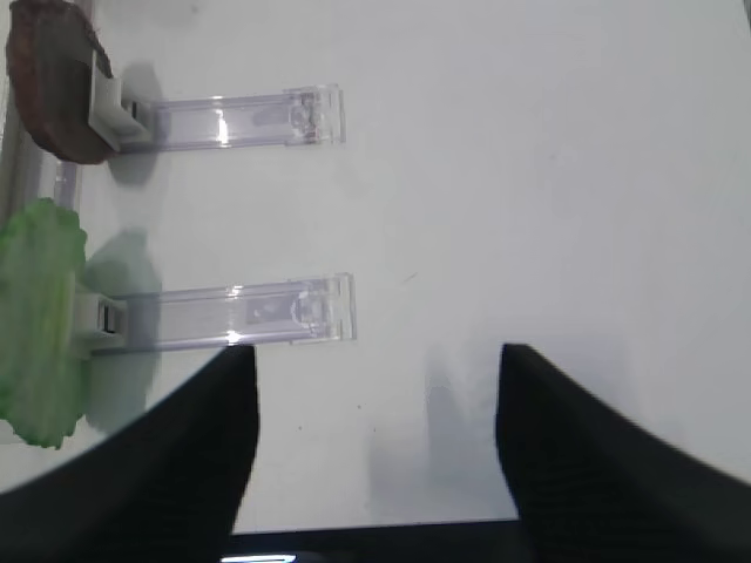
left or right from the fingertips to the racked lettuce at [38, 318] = left
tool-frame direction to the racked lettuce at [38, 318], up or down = down
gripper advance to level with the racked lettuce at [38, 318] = 133 mm
